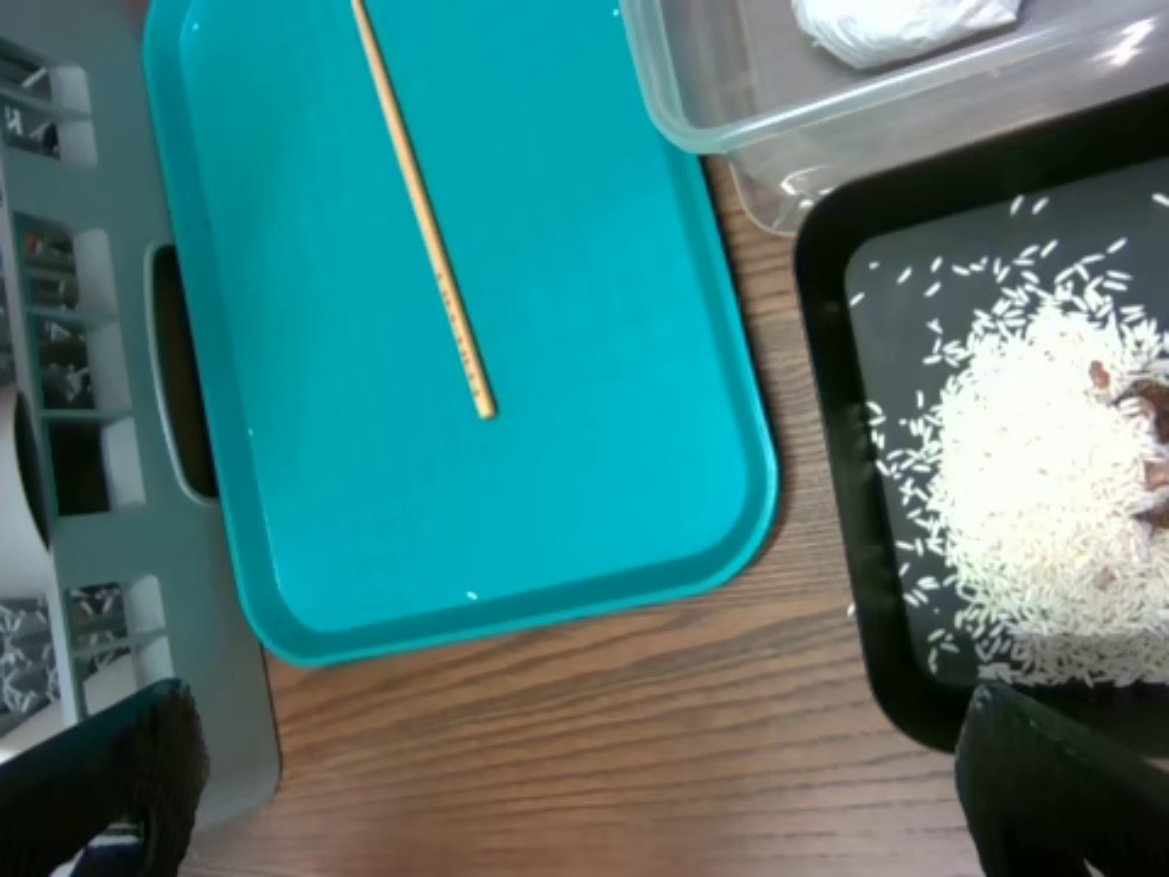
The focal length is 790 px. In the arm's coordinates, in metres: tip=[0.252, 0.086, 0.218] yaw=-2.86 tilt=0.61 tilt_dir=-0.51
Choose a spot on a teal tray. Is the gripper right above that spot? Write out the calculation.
Teal tray: pixel (434, 527)
Where the gripper would land: (842, 529)
Gap right in the image ≈ -0.194 m
Gap up in the image ≈ -0.012 m
Image right, in the arm's axes = (cos(yaw), sin(yaw)) = (cos(-2.86), sin(-2.86)) = (-0.961, -0.278)
Image up, in the arm's axes = (-sin(yaw), cos(yaw)) = (0.278, -0.961)
Move = gap right × image right + gap up × image up = -0.194 × (-0.961, -0.278) + (-0.012) × (0.278, -0.961) = (0.183, 0.065) m
Goal = tip + move = (0.252, 0.086) + (0.183, 0.065) = (0.435, 0.151) m
Distance to move = √(0.183² + 0.065²) = 0.194 m
Lined up (within 0.02 m)? 0.194 ≥ 0.02, so no
